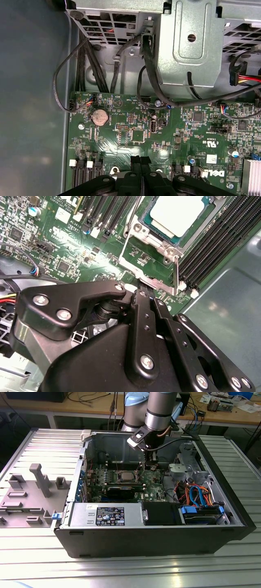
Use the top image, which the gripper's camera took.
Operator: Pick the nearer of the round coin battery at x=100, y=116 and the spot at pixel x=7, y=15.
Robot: The spot at pixel x=7, y=15
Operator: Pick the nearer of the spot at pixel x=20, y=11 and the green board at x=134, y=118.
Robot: The spot at pixel x=20, y=11
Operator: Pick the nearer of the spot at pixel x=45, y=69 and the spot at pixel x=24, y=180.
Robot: The spot at pixel x=24, y=180
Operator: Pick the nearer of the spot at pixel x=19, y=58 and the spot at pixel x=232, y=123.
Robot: The spot at pixel x=19, y=58
